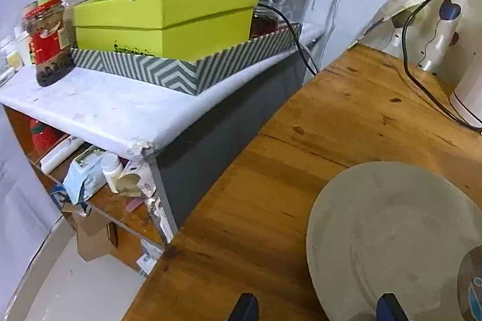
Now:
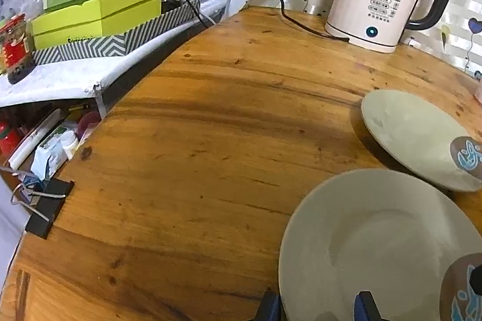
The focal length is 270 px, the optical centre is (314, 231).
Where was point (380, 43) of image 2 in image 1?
out of view
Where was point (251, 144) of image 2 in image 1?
out of view
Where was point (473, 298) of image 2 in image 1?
moved
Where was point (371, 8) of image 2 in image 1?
out of view
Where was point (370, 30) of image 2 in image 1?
out of view
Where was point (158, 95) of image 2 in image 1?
[263, 230]
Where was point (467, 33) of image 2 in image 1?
out of view
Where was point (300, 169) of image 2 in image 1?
out of view
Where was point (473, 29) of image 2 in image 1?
out of view
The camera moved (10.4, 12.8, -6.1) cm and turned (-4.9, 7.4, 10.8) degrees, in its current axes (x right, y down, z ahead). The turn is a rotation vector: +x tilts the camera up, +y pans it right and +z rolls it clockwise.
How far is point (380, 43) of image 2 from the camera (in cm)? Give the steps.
Same point in image 1: out of view, so can't triangulate
Estimated depth ≈ 38.3 cm
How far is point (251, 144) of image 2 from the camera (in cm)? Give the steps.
Same point in image 1: out of view, so can't triangulate
Estimated depth ≈ 19.8 cm
